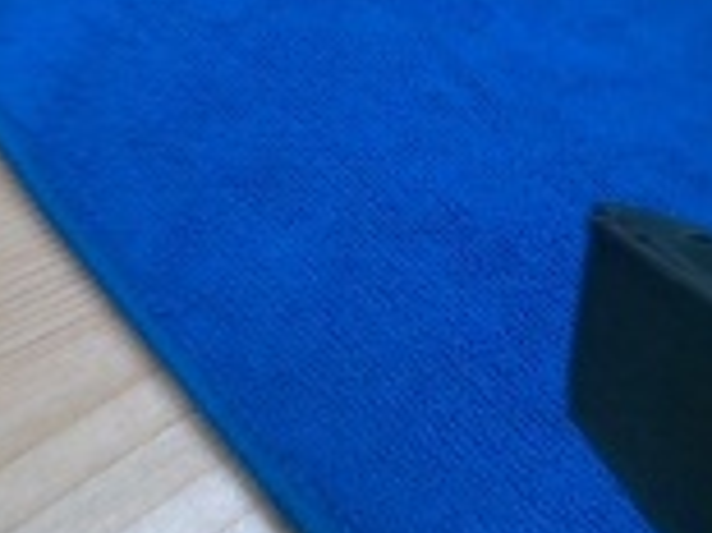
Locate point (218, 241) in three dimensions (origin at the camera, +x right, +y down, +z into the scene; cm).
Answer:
(-2.8, -0.5, 19.7)

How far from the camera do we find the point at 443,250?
206mm

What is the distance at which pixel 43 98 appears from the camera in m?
0.21

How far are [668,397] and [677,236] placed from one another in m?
0.01

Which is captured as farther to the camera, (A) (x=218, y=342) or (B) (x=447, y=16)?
(B) (x=447, y=16)

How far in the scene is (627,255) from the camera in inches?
3.87

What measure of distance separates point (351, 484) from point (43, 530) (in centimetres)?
5.2

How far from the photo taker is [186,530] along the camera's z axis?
0.539ft

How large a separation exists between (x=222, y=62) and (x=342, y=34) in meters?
0.03

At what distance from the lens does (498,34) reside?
0.816 feet

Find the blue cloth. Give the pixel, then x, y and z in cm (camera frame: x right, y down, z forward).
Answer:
(659,57), at (7.0, -5.0, 25.2)

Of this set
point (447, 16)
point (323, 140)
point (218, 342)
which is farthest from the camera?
point (447, 16)

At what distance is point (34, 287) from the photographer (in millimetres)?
184

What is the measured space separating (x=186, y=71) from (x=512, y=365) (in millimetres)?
96

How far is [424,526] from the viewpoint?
0.17 m

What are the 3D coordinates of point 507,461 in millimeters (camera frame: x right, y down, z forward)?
(25, 33, 181)

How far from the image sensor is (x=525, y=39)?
0.25m

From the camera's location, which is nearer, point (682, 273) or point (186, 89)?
point (682, 273)
